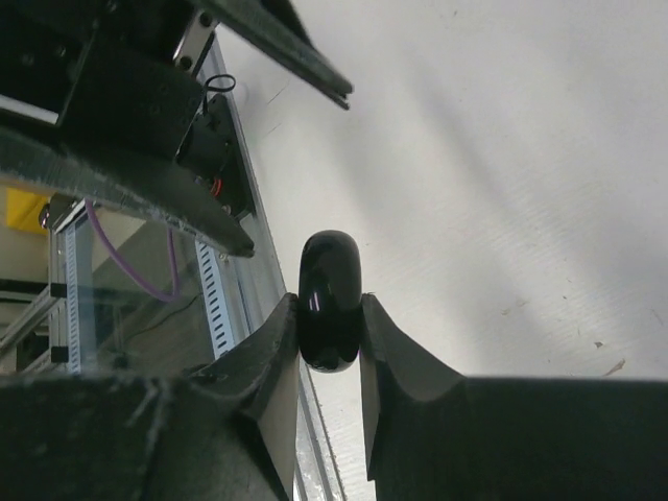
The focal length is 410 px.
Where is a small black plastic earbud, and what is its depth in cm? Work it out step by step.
Pixel: (330, 326)
Endpoints: (330, 231), (330, 371)
Apparent size = 371 − 231 = 140 px
Real size ≈ 4.6 cm
Depth = focal length × real size ÷ apparent size = 410 × 4.6 ÷ 140 = 13.5 cm
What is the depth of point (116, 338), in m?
0.631
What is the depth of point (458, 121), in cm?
34.8
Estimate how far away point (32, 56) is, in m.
0.151
